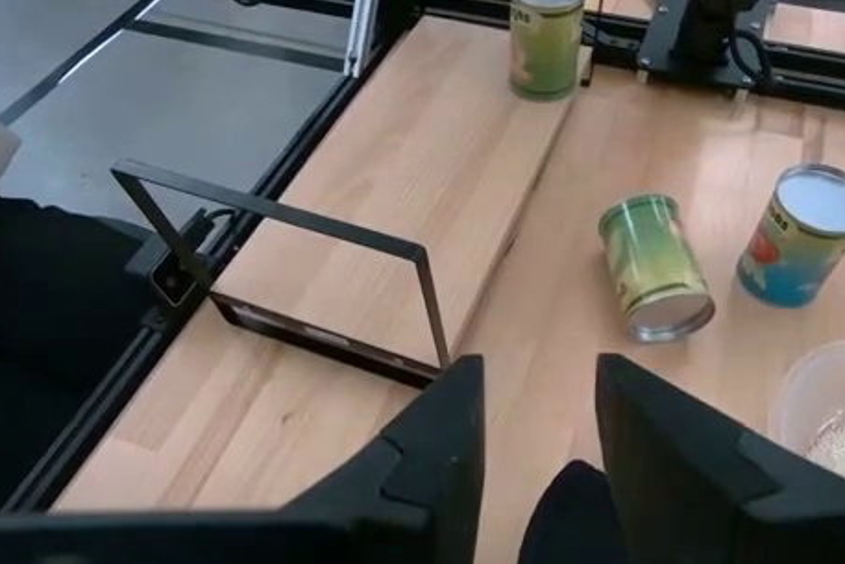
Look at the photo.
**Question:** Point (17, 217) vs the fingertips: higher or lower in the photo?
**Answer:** higher

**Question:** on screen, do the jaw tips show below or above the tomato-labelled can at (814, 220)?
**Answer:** below

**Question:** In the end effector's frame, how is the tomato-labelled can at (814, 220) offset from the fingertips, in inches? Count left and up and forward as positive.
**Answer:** -8.5, -1.9, 12.2

